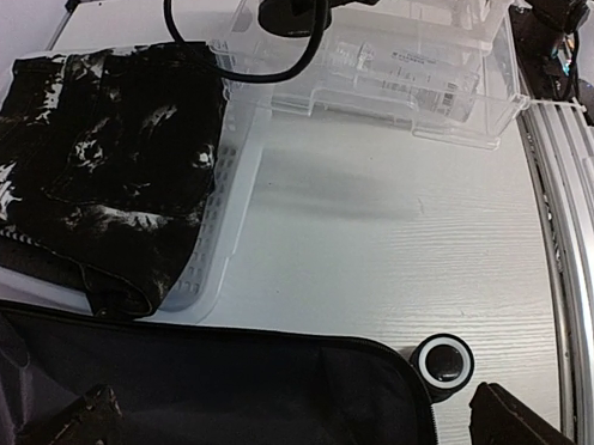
In this picture, how far from the camera is the spot at pixel (296, 206)?
428mm
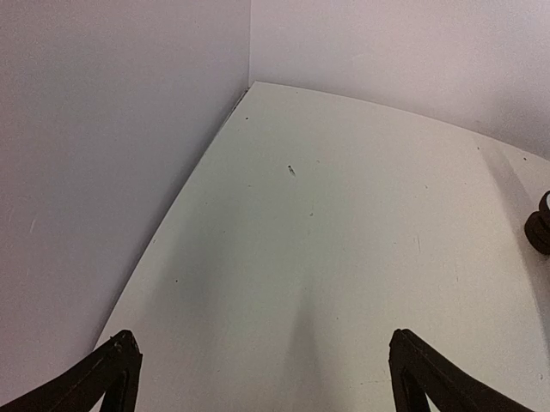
In this picture, how far from the camera is the spot at pixel (75, 64)?
117mm
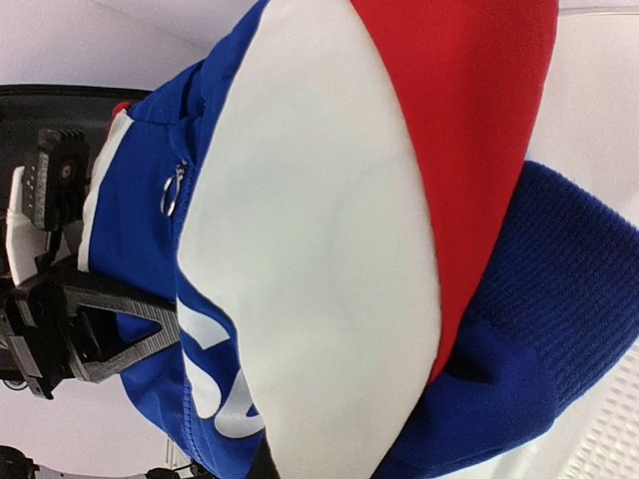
In this picture, how far from the camera is the spot at pixel (134, 434)?
570mm
